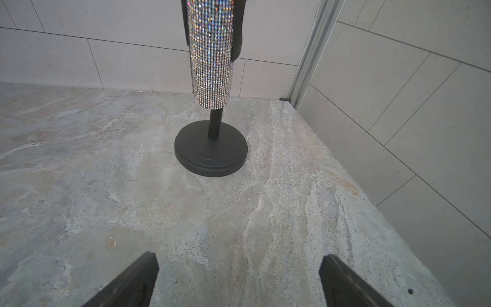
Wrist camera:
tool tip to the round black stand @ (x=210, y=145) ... 188 millimetres
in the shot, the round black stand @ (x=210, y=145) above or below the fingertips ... above
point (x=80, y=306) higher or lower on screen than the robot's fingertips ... lower
